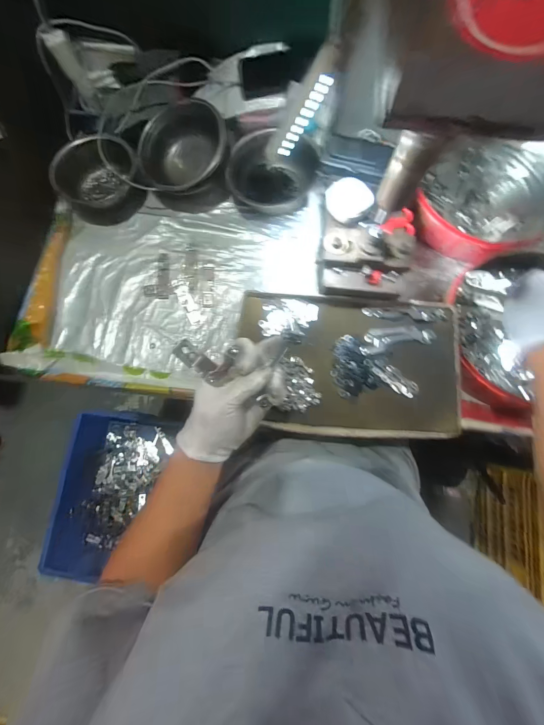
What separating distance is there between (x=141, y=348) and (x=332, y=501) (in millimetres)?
382

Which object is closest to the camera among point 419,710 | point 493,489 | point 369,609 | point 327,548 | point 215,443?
point 419,710

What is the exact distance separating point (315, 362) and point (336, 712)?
329mm

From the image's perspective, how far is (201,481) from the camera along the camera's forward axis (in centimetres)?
37.8

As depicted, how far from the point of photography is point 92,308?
0.532m

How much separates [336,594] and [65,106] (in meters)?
0.830

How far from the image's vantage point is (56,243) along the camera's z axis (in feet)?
1.749

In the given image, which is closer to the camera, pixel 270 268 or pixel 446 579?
pixel 446 579

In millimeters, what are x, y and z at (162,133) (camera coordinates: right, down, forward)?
(-195, -410, 524)

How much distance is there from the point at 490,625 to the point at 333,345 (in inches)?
12.15

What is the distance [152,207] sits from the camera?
566 mm

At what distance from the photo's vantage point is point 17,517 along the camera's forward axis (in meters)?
1.159

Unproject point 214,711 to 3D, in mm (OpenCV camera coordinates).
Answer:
(-32, 194, 182)

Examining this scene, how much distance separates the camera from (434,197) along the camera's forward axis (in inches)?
21.30

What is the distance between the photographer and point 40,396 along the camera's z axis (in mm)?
1254

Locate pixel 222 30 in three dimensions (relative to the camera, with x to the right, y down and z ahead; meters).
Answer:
(-0.092, -0.617, 0.535)

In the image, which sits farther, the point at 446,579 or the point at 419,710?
the point at 446,579

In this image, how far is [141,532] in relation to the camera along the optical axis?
34.5cm

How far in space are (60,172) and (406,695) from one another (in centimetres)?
76.9

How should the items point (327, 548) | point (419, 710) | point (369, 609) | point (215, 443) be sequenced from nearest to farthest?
point (419, 710) → point (369, 609) → point (327, 548) → point (215, 443)

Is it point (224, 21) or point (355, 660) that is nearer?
point (355, 660)

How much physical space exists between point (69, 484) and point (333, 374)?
3.175 feet

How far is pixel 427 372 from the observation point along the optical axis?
16.85 inches
